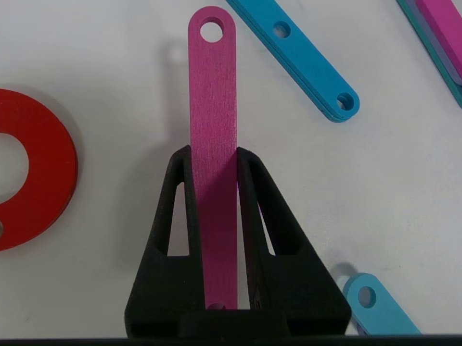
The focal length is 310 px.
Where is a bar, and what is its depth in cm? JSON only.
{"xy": [213, 96], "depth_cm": 11.3}
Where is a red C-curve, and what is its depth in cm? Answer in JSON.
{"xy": [41, 164], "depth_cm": 13.3}
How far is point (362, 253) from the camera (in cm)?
15.5
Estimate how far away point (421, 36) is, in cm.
18.7
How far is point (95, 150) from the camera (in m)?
0.142
